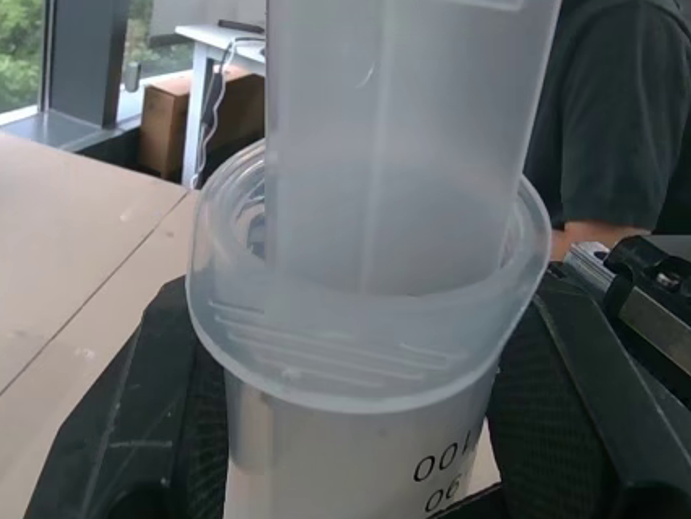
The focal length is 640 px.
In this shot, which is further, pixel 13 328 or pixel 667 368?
pixel 13 328

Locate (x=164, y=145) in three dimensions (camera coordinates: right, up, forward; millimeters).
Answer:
(-330, 208, 1162)

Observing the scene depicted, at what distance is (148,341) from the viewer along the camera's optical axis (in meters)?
0.073

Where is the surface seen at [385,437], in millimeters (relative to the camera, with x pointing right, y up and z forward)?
(5, -20, 75)

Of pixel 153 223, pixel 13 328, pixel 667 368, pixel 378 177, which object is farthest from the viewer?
pixel 153 223

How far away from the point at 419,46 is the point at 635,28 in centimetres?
90.8

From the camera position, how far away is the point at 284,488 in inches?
3.23

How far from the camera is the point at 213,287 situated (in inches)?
2.81

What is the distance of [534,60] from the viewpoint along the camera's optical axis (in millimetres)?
68

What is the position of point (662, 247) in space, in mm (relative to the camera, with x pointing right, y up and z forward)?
(62, 2, 133)

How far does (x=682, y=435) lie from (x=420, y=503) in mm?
33

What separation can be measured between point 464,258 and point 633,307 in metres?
0.065

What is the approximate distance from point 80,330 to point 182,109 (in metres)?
0.846

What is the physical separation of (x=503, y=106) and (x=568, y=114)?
87.0 centimetres

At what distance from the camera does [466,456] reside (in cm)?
8.7

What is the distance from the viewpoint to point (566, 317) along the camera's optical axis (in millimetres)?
79

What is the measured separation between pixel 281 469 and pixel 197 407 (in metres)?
0.018

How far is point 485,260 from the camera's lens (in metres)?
0.074

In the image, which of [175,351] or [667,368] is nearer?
[175,351]

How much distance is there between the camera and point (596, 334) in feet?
0.247

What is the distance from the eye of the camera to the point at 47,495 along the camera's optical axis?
59mm

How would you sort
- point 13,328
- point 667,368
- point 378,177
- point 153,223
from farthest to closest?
point 153,223, point 13,328, point 667,368, point 378,177

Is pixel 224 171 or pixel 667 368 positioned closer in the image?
pixel 224 171
